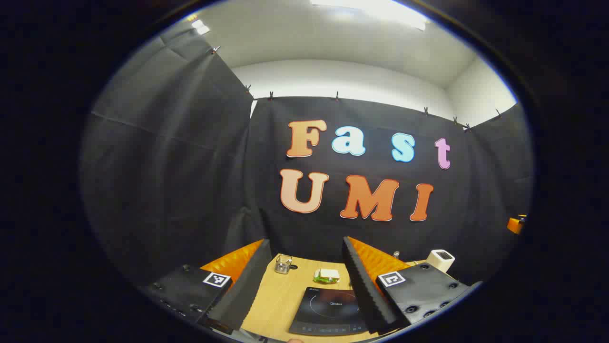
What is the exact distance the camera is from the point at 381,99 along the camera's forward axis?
3.445 feet

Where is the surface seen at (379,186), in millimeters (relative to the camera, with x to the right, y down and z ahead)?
(469, 95, 861)

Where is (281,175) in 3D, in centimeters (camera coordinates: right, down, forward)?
(-14.7, 1.5, 100.3)

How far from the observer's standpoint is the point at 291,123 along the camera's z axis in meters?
1.034

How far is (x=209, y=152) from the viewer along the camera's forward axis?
657 mm

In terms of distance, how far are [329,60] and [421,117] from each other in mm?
1479

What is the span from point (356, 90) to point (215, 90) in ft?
4.352

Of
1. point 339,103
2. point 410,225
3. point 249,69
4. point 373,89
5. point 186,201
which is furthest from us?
point 249,69

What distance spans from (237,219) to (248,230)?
0.508ft

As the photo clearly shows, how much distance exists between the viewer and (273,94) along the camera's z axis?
1.133 metres

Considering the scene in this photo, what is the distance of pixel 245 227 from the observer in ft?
3.124

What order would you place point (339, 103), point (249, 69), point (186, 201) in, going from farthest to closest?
point (249, 69)
point (339, 103)
point (186, 201)

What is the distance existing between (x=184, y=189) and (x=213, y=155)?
0.268 metres

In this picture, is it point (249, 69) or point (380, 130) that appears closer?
point (380, 130)

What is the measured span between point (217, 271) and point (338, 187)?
0.888m

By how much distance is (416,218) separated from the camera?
77.6cm

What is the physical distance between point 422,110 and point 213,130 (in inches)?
59.40

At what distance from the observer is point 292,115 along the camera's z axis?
3.436 feet

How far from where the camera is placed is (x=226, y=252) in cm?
72.9

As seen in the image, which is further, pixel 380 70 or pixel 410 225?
pixel 380 70

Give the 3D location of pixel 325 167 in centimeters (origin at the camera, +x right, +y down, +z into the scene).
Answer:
(13.4, -3.7, 95.0)

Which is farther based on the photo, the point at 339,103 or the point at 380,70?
the point at 380,70

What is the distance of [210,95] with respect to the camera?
57.7cm
